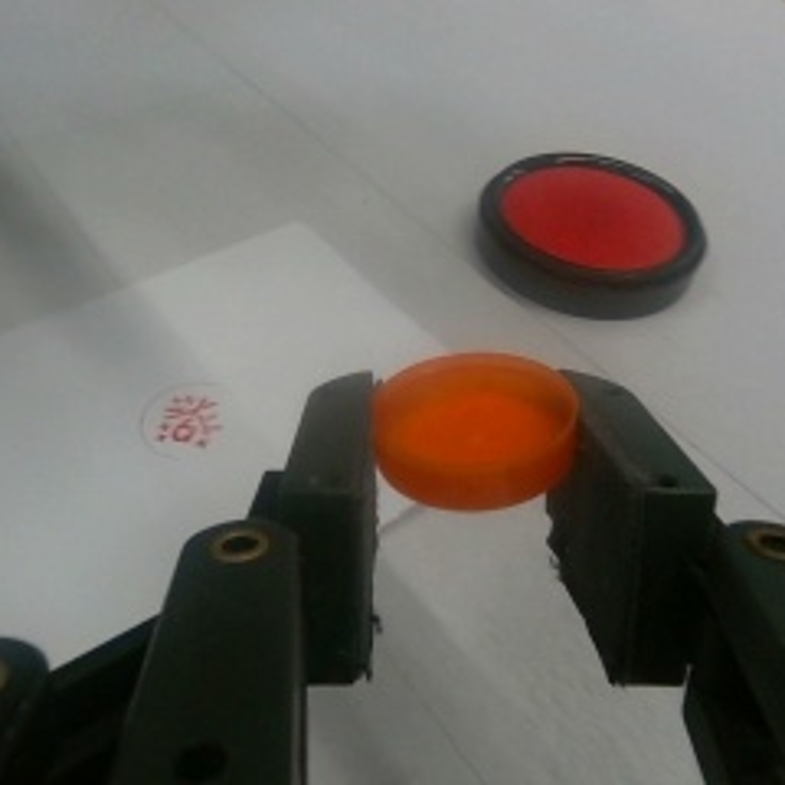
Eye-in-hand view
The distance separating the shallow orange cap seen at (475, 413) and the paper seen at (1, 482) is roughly 5 inches.
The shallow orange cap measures 1 inch across.
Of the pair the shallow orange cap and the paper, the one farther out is the paper.
